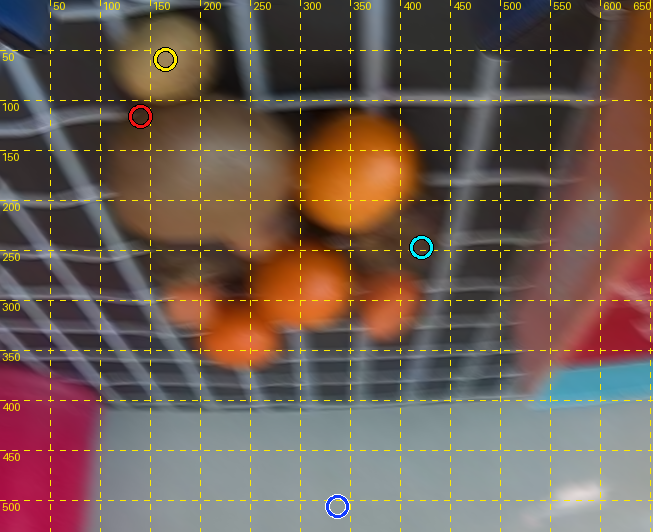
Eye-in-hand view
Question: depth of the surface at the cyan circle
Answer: 248 mm

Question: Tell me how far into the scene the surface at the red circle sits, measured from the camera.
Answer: 187 mm

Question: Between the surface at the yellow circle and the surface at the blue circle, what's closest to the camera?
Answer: The surface at the yellow circle

